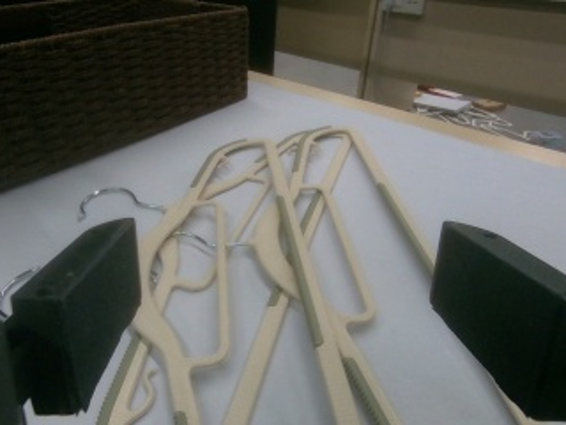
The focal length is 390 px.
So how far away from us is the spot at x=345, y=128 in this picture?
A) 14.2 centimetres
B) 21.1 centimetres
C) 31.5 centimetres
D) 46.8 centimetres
D) 46.8 centimetres
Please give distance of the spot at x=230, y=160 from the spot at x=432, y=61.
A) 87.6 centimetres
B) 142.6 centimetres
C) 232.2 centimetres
B) 142.6 centimetres
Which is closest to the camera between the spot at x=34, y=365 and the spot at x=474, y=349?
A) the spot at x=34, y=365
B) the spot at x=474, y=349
A) the spot at x=34, y=365
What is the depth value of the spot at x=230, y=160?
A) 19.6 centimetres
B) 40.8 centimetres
B) 40.8 centimetres
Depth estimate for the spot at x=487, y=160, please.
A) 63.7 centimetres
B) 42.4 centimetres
B) 42.4 centimetres
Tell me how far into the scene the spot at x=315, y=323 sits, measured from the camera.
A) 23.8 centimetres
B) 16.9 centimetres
A) 23.8 centimetres
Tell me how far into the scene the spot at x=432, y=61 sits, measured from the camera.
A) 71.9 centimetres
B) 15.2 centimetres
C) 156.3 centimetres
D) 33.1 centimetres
C) 156.3 centimetres
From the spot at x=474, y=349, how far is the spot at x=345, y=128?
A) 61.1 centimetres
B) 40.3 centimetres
B) 40.3 centimetres
